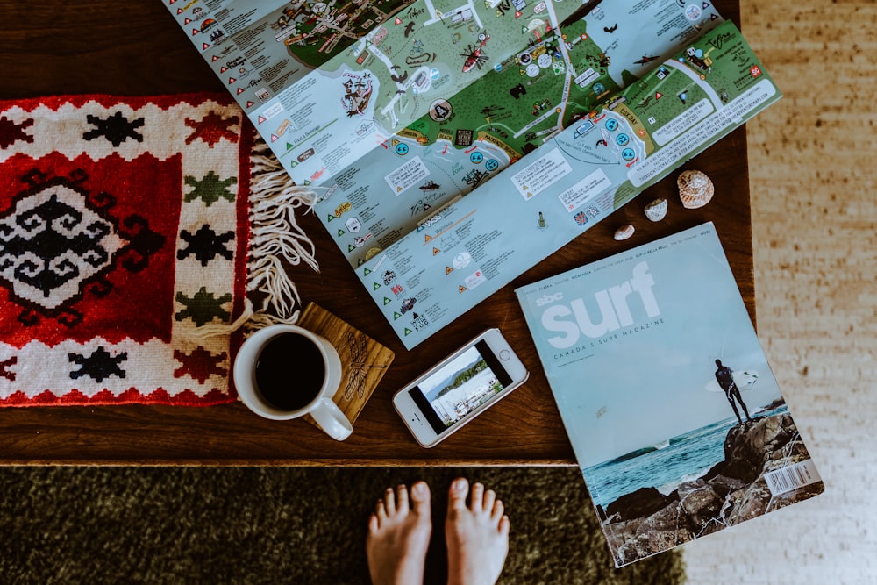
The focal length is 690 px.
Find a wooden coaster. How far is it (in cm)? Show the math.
Pixel: (352, 357)
Edge pixels: (313, 303), (367, 400)
Span in the image = sqrt((367 - 313)^2 + (400 - 303)^2) = 111 px
Actual span ≈ 10.6 cm
Distance = focal length * actual span / span in the image = 690 * 10.6 / 111 = 65.9 cm
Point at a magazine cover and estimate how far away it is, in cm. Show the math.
Pixel: (666, 394)
Edge pixels: (608, 260), (723, 528)
Span in the image = sqrt((723 - 608)^2 + (528 - 260)^2) = 292 px
Actual span ≈ 27.5 cm
Distance = focal length * actual span / span in the image = 690 * 27.5 / 292 = 65.0 cm
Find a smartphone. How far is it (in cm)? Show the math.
Pixel: (459, 388)
Edge pixels: (407, 424), (512, 351)
Span in the image = sqrt((512 - 407)^2 + (424 - 351)^2) = 128 px
Actual span ≈ 12.1 cm
Distance = focal length * actual span / span in the image = 690 * 12.1 / 128 = 65.2 cm
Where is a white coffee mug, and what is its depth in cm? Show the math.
Pixel: (292, 363)
Edge pixels: (240, 346), (352, 428)
Span in the image = sqrt((352 - 240)^2 + (428 - 346)^2) = 139 px
Actual span ≈ 12.1 cm
Distance = focal length * actual span / span in the image = 690 * 12.1 / 139 = 60.1 cm
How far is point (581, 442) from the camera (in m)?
0.644
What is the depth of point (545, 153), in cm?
64.0
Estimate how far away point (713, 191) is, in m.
0.649
